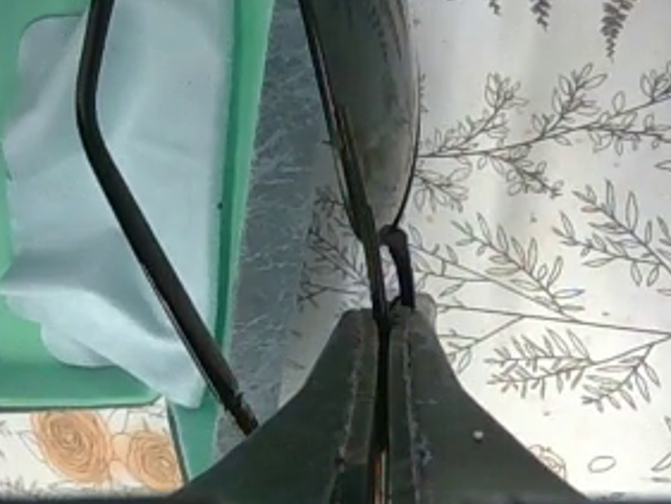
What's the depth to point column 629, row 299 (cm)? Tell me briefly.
Point column 629, row 299 lies at roughly 24.0 centimeters from the camera.
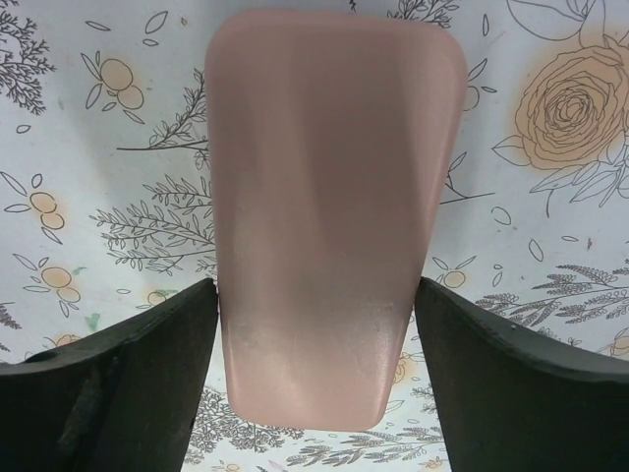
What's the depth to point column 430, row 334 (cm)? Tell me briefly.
Point column 430, row 334 lies at roughly 12.6 centimeters from the camera.
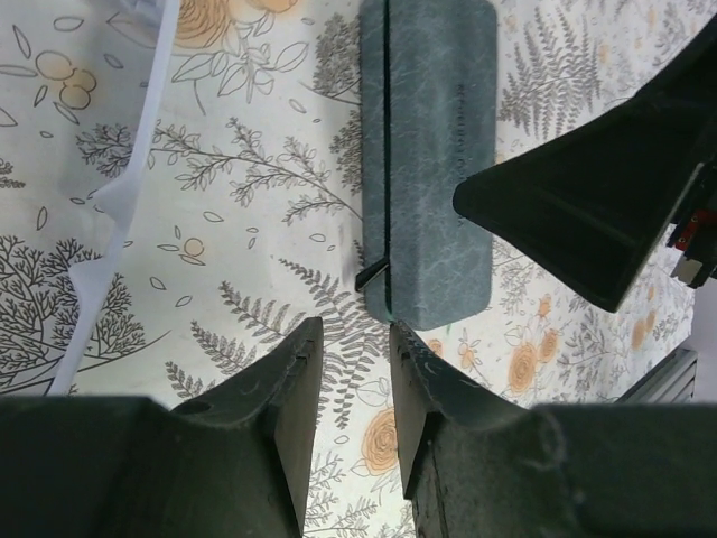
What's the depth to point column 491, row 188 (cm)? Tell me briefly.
Point column 491, row 188 lies at roughly 17.5 centimeters from the camera.
